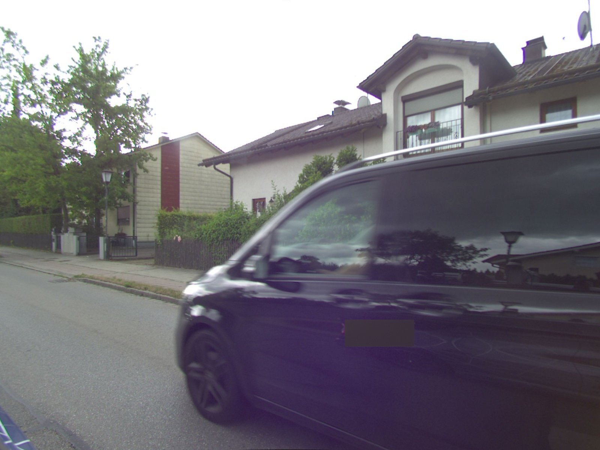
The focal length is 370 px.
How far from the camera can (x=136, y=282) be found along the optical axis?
10.0m

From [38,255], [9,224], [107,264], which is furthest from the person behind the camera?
[9,224]

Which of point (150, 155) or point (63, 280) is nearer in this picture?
point (63, 280)

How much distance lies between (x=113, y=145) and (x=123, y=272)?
39.3ft

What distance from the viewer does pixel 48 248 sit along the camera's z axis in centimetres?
2286

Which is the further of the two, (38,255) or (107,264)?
(38,255)

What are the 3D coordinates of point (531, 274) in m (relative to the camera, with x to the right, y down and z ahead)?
(1.79, 0.37, 2.97)

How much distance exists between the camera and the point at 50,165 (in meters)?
21.4

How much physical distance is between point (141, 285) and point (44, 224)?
61.9ft

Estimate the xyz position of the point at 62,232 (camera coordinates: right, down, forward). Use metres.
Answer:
(-13.80, 0.43, 21.24)

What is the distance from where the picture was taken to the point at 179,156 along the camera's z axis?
27.8 m

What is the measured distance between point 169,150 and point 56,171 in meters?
7.38

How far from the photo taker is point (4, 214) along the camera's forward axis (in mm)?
36495

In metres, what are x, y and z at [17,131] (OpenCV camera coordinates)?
(-17.26, -5.53, 22.23)

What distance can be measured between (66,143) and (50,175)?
291 cm

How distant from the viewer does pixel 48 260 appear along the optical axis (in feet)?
61.3

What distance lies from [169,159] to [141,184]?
2.91m

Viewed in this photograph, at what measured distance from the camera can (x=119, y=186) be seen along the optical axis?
22.3 meters

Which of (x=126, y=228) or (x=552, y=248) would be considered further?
(x=126, y=228)

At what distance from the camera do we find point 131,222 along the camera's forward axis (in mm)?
25797

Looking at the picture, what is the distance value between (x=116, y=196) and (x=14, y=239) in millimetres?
14008

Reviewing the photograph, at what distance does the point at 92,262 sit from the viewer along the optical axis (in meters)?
17.1

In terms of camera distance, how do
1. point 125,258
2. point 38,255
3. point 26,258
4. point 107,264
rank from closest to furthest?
point 107,264 < point 125,258 < point 26,258 < point 38,255
